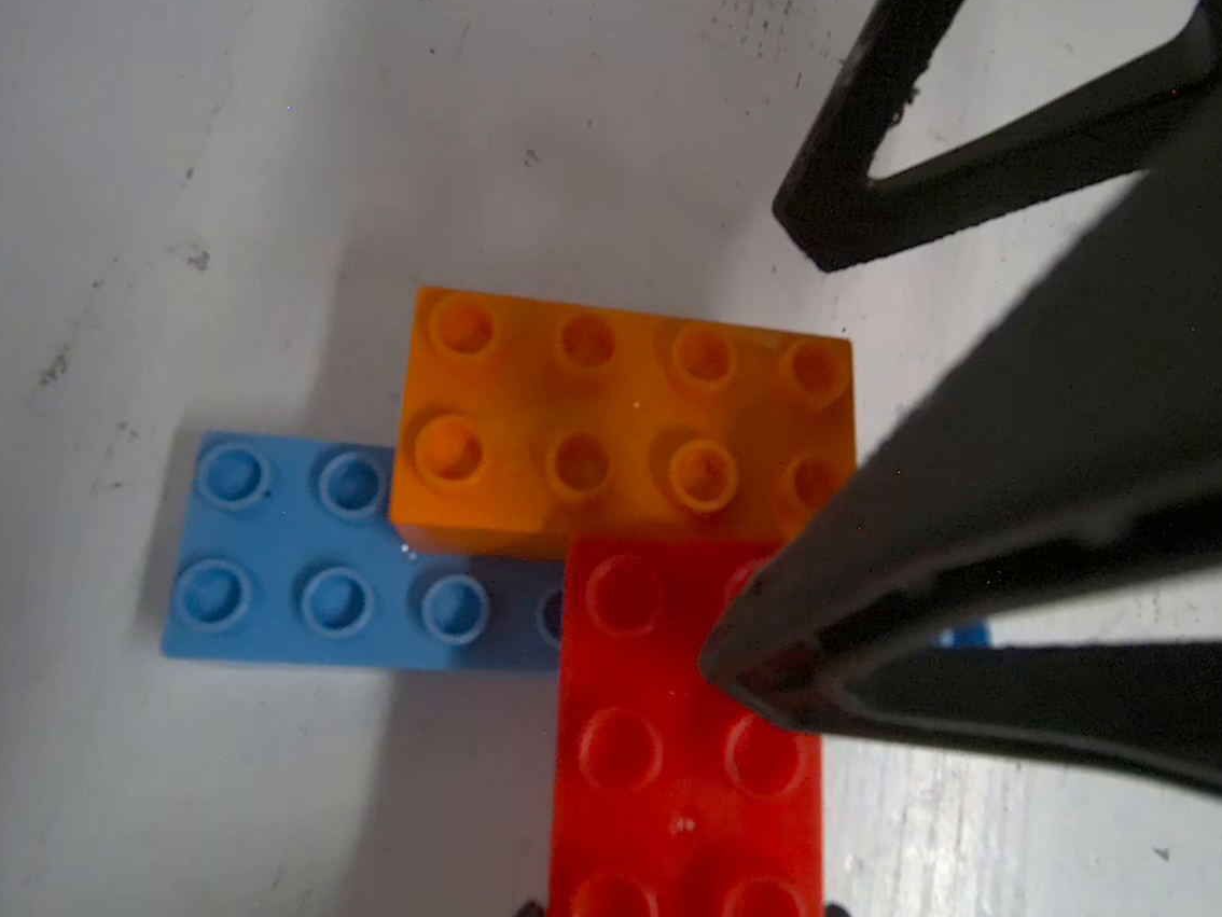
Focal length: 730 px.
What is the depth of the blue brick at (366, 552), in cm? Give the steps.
Actual size: about 3.0 cm
Endpoints: (358, 666), (375, 447)
Apparent size = sqrt((375 - 358)^2 + (666 - 447)^2) = 220 px
Distance from the camera = focal length * actual size / apparent size = 730 * 3.0 / 220 = 10.0 cm
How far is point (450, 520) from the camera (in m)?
0.092
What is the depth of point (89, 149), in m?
0.133
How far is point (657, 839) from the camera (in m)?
0.083
